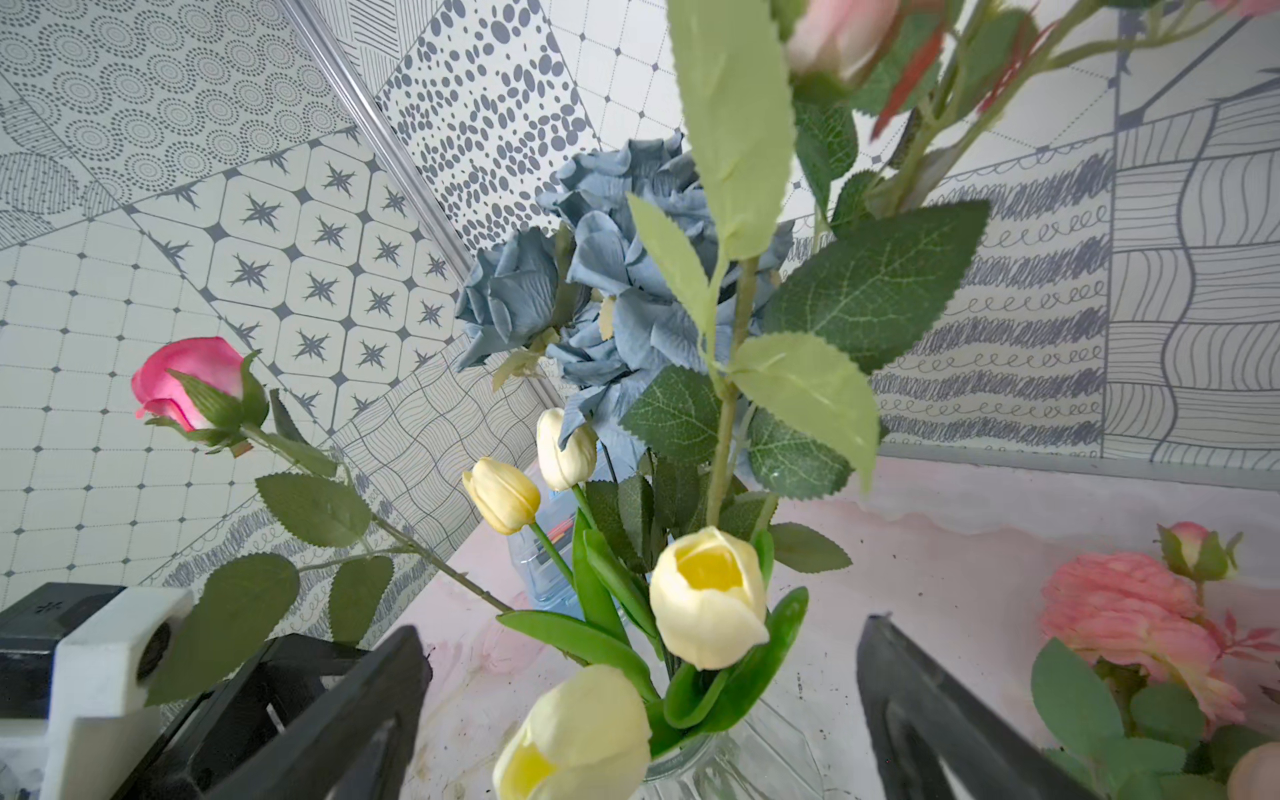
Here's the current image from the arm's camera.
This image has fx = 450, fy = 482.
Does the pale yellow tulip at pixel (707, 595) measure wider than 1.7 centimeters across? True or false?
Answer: True.
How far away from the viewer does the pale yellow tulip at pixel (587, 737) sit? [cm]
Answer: 11.3 centimeters.
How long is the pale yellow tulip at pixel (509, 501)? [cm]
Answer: 4.3 centimeters.
